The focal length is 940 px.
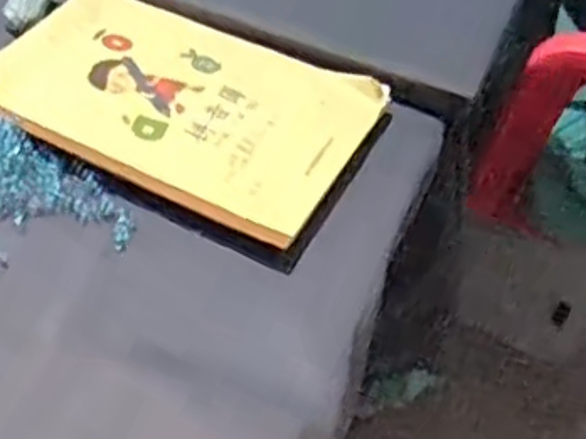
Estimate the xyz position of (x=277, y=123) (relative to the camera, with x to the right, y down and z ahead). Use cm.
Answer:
(-0.9, -5.4, 53.0)

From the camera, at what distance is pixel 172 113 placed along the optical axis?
1.717ft

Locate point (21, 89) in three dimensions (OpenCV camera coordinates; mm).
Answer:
(-151, -72, 512)

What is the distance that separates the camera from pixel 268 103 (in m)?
0.543

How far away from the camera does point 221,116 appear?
0.525 metres

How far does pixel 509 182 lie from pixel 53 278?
47.3cm

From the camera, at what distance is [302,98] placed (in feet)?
1.797

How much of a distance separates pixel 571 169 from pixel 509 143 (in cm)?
5.3

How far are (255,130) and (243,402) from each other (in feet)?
0.560

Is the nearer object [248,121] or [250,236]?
[250,236]

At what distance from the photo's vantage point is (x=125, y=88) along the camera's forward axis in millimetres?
534

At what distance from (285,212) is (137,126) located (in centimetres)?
10.0

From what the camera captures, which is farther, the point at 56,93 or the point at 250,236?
the point at 56,93

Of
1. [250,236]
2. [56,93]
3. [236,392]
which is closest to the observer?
[236,392]

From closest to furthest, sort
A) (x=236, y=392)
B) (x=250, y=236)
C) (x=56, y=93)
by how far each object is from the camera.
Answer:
(x=236, y=392) → (x=250, y=236) → (x=56, y=93)

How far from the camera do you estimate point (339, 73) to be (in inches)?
22.02

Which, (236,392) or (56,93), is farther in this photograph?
(56,93)

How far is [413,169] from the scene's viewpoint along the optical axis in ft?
1.905

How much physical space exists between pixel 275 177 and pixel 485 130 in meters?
0.335

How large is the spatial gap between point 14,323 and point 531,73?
460 millimetres

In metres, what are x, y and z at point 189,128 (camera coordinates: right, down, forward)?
(-0.057, -0.050, 0.515)

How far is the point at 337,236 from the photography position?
0.598 meters

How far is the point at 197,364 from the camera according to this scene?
1.363 feet
